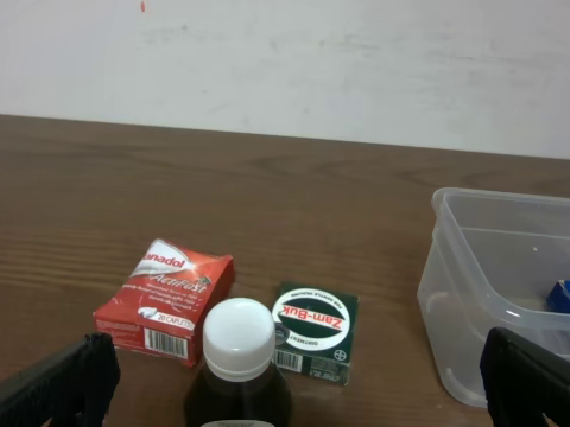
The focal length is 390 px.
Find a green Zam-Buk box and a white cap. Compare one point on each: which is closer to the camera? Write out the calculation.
Green Zam-Buk box: pixel (312, 312), depth ≈ 27.9 cm
White cap: pixel (238, 327), depth ≈ 15.9 cm
Depths: 15.9 < 27.9
Closer to the camera: white cap
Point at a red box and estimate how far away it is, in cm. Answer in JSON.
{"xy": [151, 318], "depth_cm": 25.3}
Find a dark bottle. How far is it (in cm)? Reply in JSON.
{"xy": [238, 396], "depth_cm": 16.5}
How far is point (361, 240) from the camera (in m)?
0.403
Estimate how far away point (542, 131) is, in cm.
59.6
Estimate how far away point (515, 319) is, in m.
0.193
